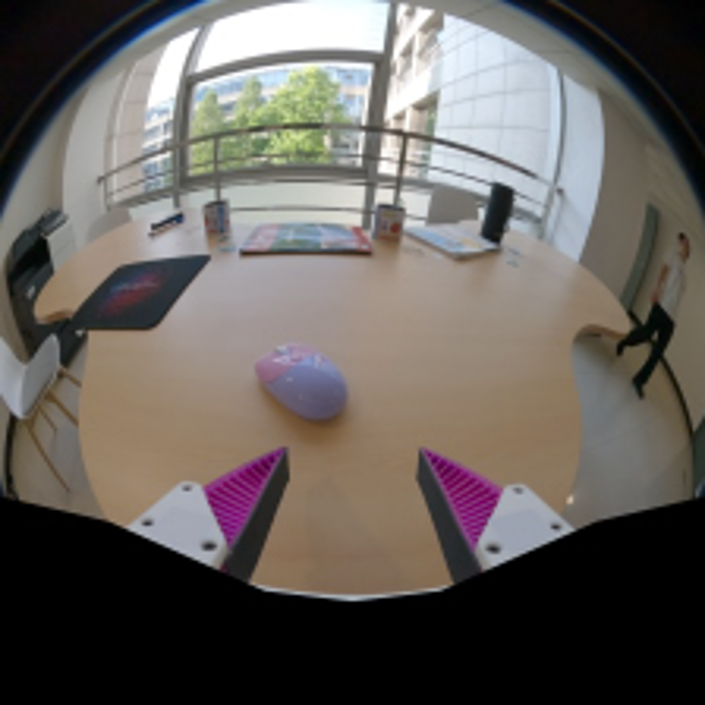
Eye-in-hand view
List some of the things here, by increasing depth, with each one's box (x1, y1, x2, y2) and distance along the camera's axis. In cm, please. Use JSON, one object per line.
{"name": "purple computer mouse", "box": [255, 343, 346, 422], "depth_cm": 23.6}
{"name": "black mouse pad", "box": [72, 255, 211, 330], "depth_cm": 37.2}
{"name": "colorful board", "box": [239, 223, 371, 255], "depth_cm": 56.3}
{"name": "white book", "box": [403, 223, 500, 258], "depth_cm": 66.2}
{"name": "black cylindrical speaker", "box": [482, 183, 513, 242], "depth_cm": 69.9}
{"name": "white chair", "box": [425, 186, 478, 223], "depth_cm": 135.1}

